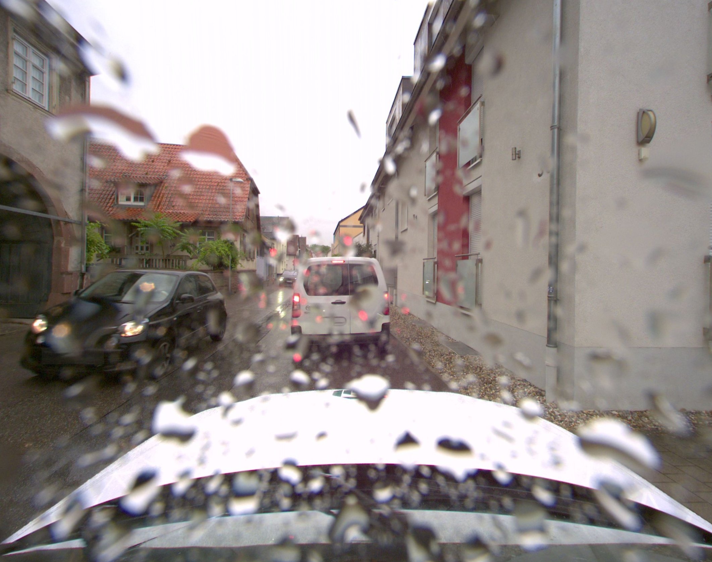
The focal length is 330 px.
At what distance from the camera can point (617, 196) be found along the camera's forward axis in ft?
12.1

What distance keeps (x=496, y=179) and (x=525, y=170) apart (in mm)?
838

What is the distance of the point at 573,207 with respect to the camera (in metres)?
3.69

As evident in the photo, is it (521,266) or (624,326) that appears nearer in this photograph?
(624,326)

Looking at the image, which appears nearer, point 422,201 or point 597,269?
point 597,269

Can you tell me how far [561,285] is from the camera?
387cm

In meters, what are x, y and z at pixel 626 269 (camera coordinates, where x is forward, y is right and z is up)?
(3.71, 3.08, 0.13)

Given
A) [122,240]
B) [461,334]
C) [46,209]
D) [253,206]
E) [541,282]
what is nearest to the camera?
[541,282]

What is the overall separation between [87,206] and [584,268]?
11541mm

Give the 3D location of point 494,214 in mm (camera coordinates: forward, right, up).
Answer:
(5467, 2342, 1115)

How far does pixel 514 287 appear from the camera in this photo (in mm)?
4867

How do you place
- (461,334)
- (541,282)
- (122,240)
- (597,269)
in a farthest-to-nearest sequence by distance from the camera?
1. (122,240)
2. (461,334)
3. (541,282)
4. (597,269)

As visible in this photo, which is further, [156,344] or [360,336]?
[360,336]

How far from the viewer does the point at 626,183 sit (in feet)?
12.1

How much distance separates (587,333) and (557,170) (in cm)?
191

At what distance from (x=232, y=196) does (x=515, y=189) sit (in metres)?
18.8

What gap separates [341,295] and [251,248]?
67.0 ft

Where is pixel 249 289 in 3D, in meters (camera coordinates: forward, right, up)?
(23.41, -7.68, -0.58)

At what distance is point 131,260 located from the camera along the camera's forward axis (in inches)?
717

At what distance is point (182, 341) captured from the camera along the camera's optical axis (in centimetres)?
504

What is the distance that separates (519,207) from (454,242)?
8.43 feet

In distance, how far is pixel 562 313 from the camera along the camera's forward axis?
12.7 feet

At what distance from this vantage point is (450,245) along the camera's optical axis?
7.48 metres
